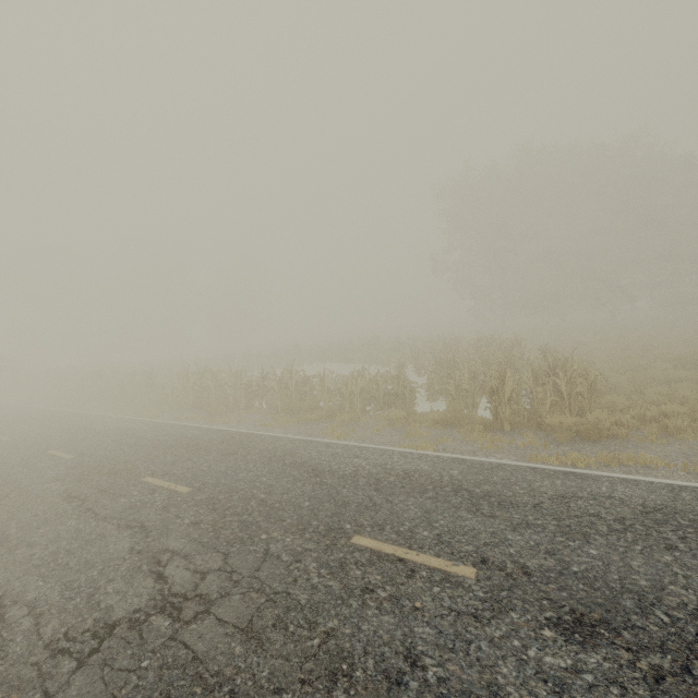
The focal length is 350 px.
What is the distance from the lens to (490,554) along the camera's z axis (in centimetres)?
458

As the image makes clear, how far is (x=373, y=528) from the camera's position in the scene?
5414mm

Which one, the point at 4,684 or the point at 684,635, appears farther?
the point at 4,684

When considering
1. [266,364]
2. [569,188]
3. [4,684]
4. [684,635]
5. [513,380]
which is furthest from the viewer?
[569,188]

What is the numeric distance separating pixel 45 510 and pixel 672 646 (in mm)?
10170

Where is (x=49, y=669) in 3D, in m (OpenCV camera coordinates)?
(-3.21, 3.43, 3.74)

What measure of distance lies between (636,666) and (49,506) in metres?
9.94

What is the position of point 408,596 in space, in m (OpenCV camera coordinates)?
(0.69, 2.88, 4.07)

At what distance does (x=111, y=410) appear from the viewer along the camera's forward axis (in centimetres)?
1811

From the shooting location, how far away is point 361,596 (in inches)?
163

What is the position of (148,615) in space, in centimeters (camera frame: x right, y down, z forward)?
(-244, 325, 426)

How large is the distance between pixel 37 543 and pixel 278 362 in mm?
23571

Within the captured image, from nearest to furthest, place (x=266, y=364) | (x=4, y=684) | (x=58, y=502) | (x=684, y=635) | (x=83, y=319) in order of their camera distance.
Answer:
(x=684, y=635) → (x=4, y=684) → (x=58, y=502) → (x=266, y=364) → (x=83, y=319)

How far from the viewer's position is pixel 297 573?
4.64 metres

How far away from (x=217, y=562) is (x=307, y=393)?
957 centimetres

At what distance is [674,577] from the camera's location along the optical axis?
3922 mm

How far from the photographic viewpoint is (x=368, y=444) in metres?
9.35

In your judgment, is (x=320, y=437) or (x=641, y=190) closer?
(x=320, y=437)

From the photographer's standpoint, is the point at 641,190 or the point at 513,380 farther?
the point at 641,190
